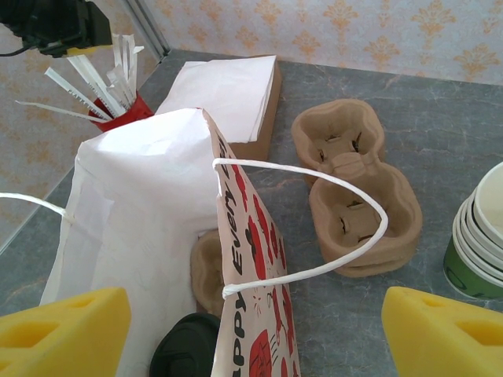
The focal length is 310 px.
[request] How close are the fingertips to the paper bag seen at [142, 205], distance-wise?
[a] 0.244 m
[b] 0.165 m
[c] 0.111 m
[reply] a
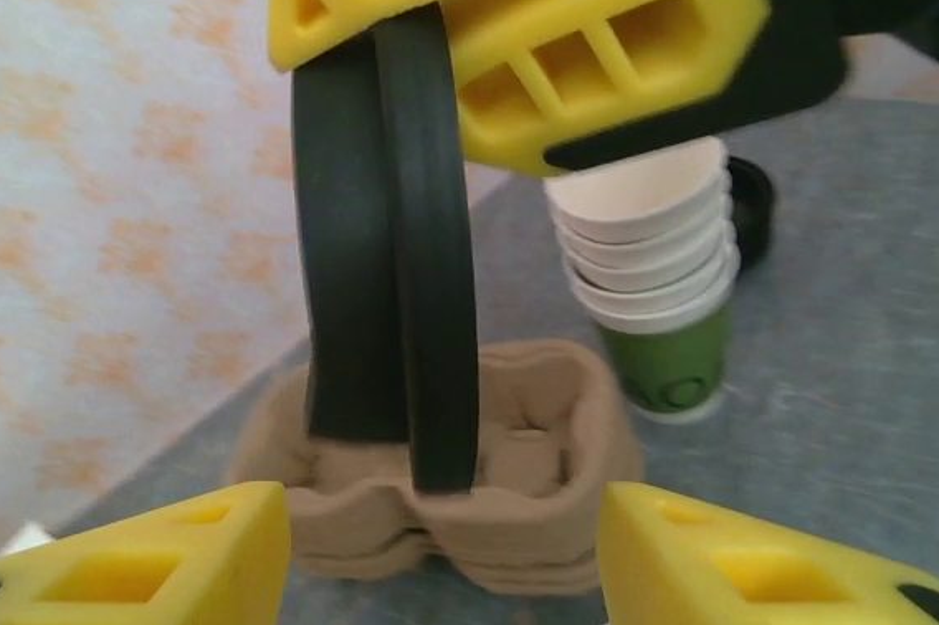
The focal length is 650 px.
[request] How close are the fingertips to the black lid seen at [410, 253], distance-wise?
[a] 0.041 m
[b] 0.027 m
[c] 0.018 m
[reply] a
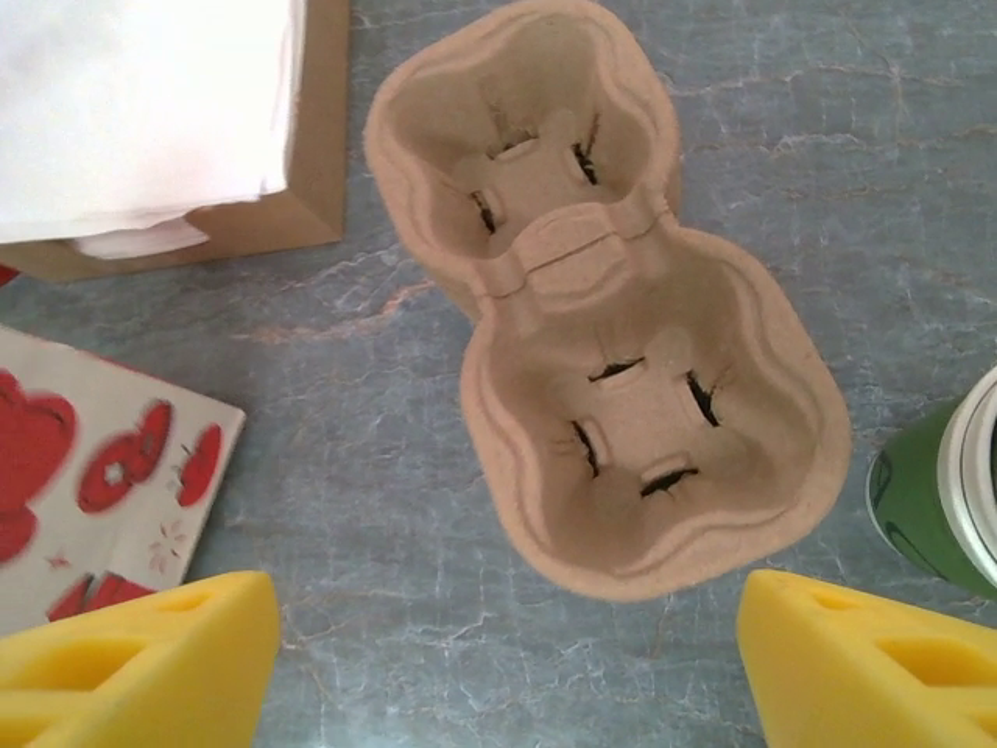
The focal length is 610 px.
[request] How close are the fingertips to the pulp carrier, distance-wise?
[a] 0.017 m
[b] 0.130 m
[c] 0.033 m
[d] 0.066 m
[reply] b
